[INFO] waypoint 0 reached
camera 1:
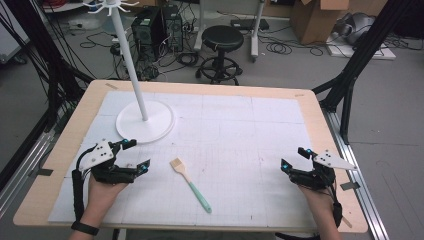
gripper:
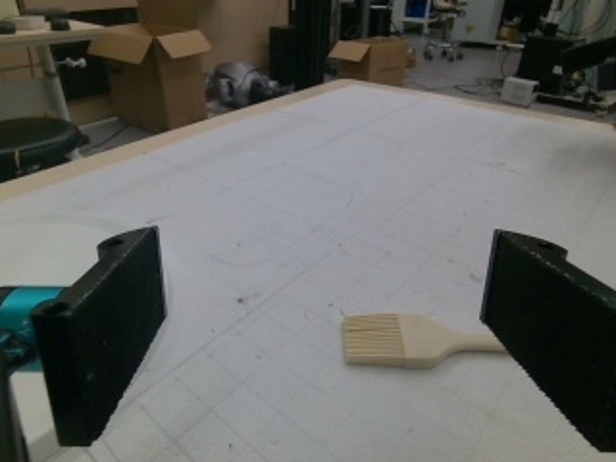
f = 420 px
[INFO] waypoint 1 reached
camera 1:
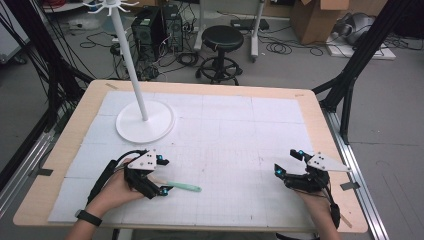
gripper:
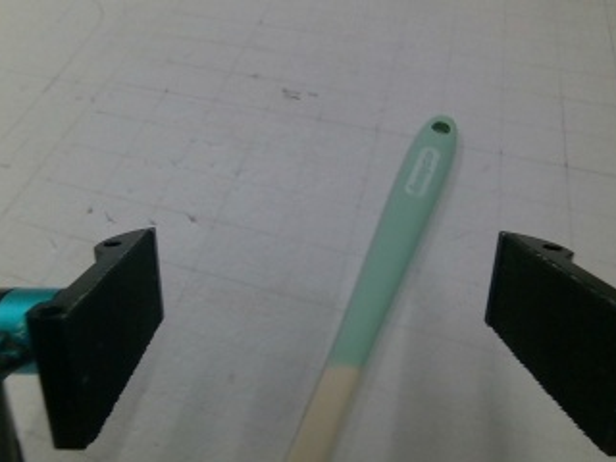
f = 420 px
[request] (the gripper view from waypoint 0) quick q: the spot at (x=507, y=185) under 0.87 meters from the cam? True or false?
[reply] true
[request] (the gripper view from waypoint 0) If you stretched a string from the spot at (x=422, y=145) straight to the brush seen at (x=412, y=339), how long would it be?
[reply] approx. 0.294 meters
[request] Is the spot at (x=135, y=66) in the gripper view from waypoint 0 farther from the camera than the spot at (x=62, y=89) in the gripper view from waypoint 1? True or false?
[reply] true
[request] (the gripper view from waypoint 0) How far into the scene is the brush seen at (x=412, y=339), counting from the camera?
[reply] approx. 0.224 meters
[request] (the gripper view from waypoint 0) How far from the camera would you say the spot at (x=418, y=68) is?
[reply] approx. 4.119 meters
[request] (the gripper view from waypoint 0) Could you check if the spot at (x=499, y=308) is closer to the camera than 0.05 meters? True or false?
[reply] false
